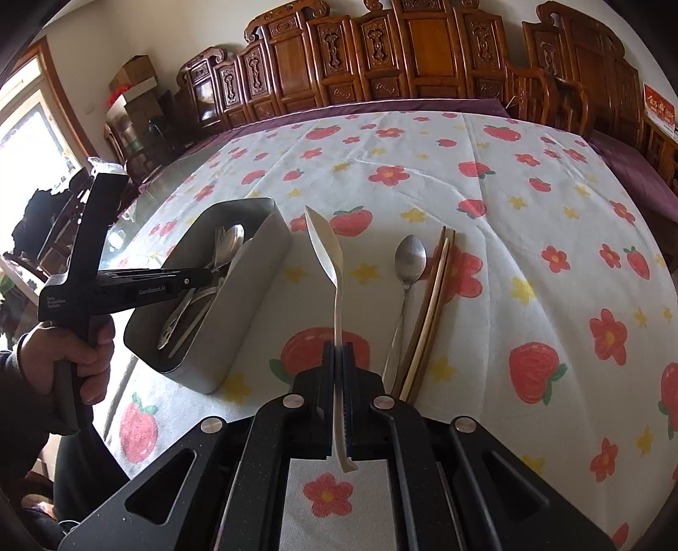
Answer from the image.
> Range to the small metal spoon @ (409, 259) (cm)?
22.7
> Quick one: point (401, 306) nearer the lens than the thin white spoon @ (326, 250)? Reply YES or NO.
NO
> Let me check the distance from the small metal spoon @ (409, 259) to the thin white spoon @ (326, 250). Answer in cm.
10.3
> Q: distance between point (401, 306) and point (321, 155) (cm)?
34.3
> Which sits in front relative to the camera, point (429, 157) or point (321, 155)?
point (429, 157)
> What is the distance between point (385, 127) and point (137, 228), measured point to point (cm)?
64.3
